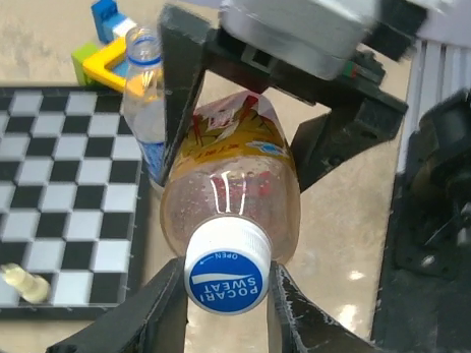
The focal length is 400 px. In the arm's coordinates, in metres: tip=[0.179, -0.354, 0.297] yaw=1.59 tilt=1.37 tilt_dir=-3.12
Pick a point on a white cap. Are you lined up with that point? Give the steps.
White cap: at (229, 249)
Where the gripper would land if it went straight down: (226, 268)
Gap right in the image ≈ 0.002 m
Gap up in the image ≈ -0.002 m
Image right, in the arm's axes = (cos(yaw), sin(yaw)) = (cos(1.59), sin(1.59)) = (-0.019, 1.000)
Image up, in the arm's axes = (-sin(yaw), cos(yaw)) = (-1.000, -0.019)
Move = gap right × image right + gap up × image up = 0.002 × (-0.019, 1.000) + (-0.002) × (-1.000, -0.019) = (0.002, 0.002) m
Goal = tip + move = (0.179, -0.354) + (0.002, 0.002) = (0.181, -0.352) m
Length of the move = √(0.002² + 0.002²) = 0.003 m
Lined up (within 0.02 m)? 0.003 < 0.02, so yes
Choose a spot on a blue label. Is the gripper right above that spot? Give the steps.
Blue label: at (225, 283)
Where the gripper would land if it went straight down: (226, 268)
Gap right in the image ≈ 0.001 m
Gap up in the image ≈ -0.011 m
Image right, in the arm's axes = (cos(yaw), sin(yaw)) = (cos(1.59), sin(1.59)) = (-0.019, 1.000)
Image up, in the arm's axes = (-sin(yaw), cos(yaw)) = (-1.000, -0.019)
Move = gap right × image right + gap up × image up = 0.001 × (-0.019, 1.000) + (-0.011) × (-1.000, -0.019) = (0.011, 0.001) m
Goal = tip + move = (0.179, -0.354) + (0.011, 0.001) = (0.190, -0.353) m
Length of the move = √(0.011² + 0.001²) = 0.011 m
Lined up (within 0.02 m)? 0.011 < 0.02, so yes
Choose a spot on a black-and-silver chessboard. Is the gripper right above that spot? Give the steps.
Black-and-silver chessboard: at (53, 203)
Where the gripper would land if it went straight down: (226, 268)
Gap right in the image ≈ -0.214 m
Gap up in the image ≈ 0.173 m
Image right, in the arm's axes = (cos(yaw), sin(yaw)) = (cos(1.59), sin(1.59)) = (-0.019, 1.000)
Image up, in the arm's axes = (-sin(yaw), cos(yaw)) = (-1.000, -0.019)
Move = gap right × image right + gap up × image up = -0.214 × (-0.019, 1.000) + 0.173 × (-1.000, -0.019) = (-0.169, -0.217) m
Goal = tip + move = (0.179, -0.354) + (-0.169, -0.217) = (0.010, -0.571) m
Length of the move = √((-0.169)² + (-0.217)²) = 0.275 m
Lined up (within 0.02 m)? 0.275 ≥ 0.02, so no
